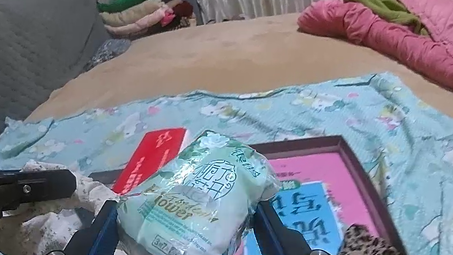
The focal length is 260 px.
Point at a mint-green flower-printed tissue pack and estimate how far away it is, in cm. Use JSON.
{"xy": [195, 212], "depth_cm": 10.0}
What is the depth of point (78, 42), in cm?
139.2
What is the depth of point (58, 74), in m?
1.168
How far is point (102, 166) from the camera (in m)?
0.494
